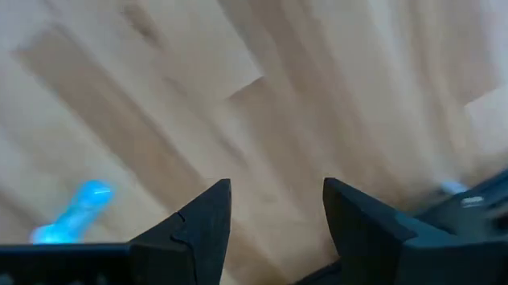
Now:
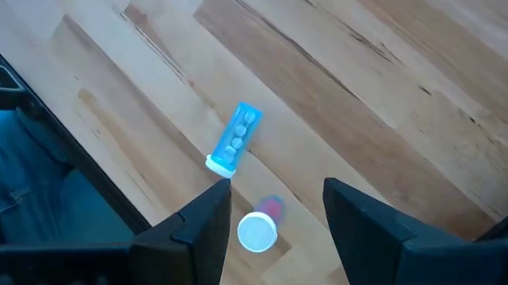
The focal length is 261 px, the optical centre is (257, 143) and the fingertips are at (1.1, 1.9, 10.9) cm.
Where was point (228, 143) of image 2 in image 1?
[75, 213]
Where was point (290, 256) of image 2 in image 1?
out of view
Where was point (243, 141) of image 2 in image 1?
[92, 214]
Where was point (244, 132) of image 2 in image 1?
[94, 207]
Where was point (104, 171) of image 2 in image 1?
out of view
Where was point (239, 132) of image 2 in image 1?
[87, 207]
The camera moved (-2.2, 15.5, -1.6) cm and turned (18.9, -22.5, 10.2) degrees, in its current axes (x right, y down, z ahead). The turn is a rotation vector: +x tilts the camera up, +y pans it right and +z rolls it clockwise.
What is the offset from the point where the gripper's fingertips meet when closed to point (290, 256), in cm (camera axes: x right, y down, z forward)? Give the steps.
In image 1: out of view, so can't triangulate
Depth by eye ≈ 23.7 cm
Right of the camera = (x − centre x) × depth ÷ focal length = (290 − 257) × 23.7 ÷ 261 = 3.0 cm
Down from the camera = (y − centre y) × depth ÷ focal length = (256 − 143) × 23.7 ÷ 261 = 10.3 cm
Offset = (right, down, depth) − fingertips = (3.0, 10.3, 23.7) − (1.1, 1.9, 10.9) = (1.9, 8.4, 12.8) cm
Is that point where the fingertips would close? no
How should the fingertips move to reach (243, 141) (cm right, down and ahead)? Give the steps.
In image 1: (92, 214)
Lens distortion: small
Corrected for the turn = (92, 214) rotated by (-18.9, 22.5, -10.2) degrees = (219, 321)
Shift in y = 321 − 141 = 180 px
Pixels from centre = 321 − 143 = 178 px
Depth = (focal length × move down − pixels from centre × move ahead) ÷ shift = (261 × 15.5 − 178 × (-1.6)) ÷ 180 = (4045.5 − (-284.8)) ÷ 180 = 4330.3 ÷ 180 = 24.1 cm
Right of the camera = (x − centre x) × depth ÷ focal length = (243 − 257) × 24.1 ÷ 261 = -1.3 cm
Down from the camera = (y − centre y) × depth ÷ focal length = (141 − 143) × 24.1 ÷ 261 = -0.2 cm
Offset = (right, down, depth) − fingertips = (-1.3, -0.2, 24.1) − (1.1, 1.9, 10.9) = (-2.4, -2.1, 13.2) cm
Is that point where the fingertips would close? no
